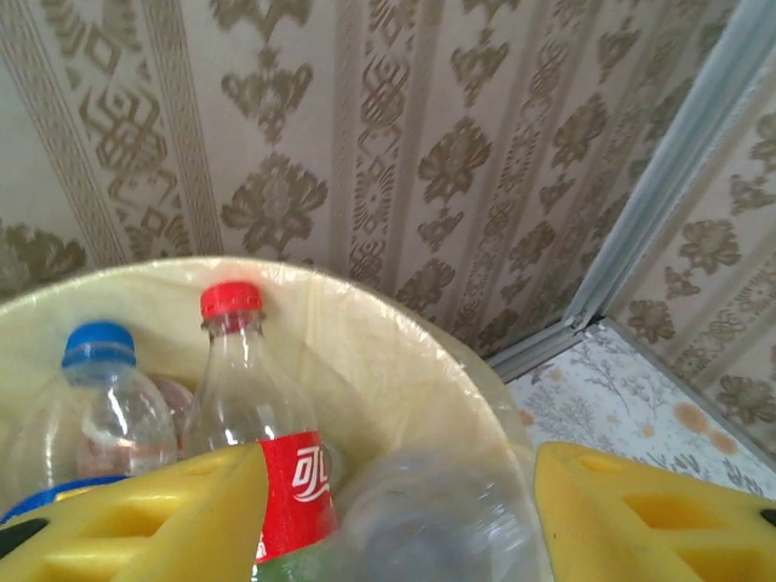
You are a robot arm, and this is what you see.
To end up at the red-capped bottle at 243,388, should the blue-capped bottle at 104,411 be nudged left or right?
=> Right
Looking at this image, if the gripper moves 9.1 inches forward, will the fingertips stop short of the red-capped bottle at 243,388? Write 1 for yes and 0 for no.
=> 0
